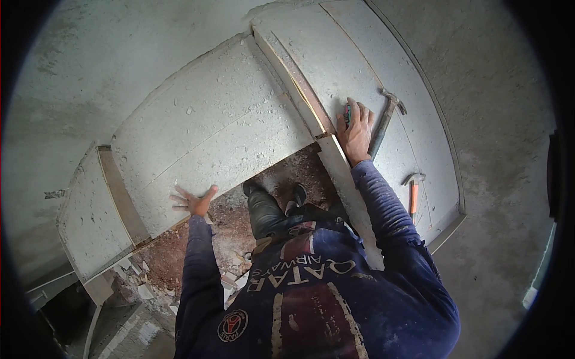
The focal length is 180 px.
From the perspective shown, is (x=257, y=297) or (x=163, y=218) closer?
(x=257, y=297)

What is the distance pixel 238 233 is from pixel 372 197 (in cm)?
125.3

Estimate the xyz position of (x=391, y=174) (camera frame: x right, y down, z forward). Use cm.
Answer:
(35.0, -0.3, 50.7)

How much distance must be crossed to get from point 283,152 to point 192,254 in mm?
420

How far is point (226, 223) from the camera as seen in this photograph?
1411 millimetres

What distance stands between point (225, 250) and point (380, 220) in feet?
4.526

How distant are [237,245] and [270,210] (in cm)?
87.9

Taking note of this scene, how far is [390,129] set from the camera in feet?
1.619

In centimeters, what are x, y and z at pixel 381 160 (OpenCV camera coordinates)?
(30.8, -4.9, 50.2)

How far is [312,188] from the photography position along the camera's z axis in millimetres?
1388

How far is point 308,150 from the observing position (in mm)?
1338

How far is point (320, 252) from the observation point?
344mm

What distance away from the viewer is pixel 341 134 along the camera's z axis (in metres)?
0.463

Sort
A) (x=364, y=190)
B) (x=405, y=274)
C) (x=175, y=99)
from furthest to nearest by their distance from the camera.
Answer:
(x=175, y=99)
(x=364, y=190)
(x=405, y=274)

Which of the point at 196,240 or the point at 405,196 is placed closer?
the point at 196,240

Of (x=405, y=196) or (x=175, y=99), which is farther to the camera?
(x=175, y=99)

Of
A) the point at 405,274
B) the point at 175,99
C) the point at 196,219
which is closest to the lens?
the point at 405,274

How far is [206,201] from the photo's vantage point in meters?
0.563

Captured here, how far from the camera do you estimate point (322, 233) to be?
432mm

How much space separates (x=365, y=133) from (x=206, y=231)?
52.8cm

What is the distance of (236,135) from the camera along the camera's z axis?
59.5cm

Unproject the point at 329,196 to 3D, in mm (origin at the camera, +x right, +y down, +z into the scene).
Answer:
(378, 159, 1382)

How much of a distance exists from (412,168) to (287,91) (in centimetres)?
50.4
